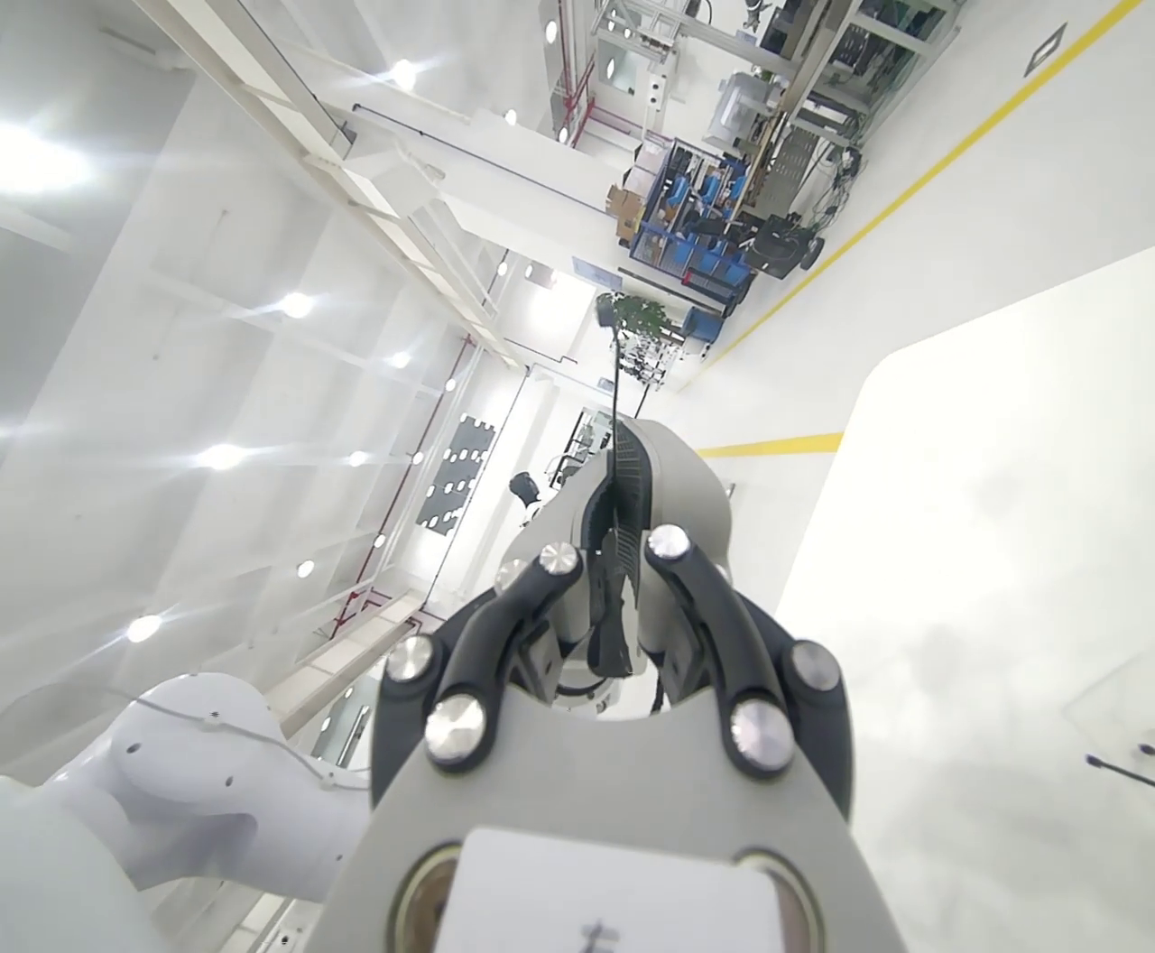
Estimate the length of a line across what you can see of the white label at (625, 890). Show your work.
Actual span ≈ 3.6 cm
Endpoints: (452, 890), (773, 890)
Span in the image = 773 - 452 = 321 px
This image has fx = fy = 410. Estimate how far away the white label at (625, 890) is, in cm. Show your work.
Distance from the camera = focal length * actual span / span in the image = 410 * 3.6 / 321 = 4.6 cm
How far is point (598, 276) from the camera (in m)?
5.201
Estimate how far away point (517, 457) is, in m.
7.418
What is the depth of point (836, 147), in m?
3.347
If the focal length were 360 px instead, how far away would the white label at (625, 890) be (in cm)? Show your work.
Distance from the camera = focal length * actual span / span in the image = 360 * 3.6 / 321 = 4.0 cm
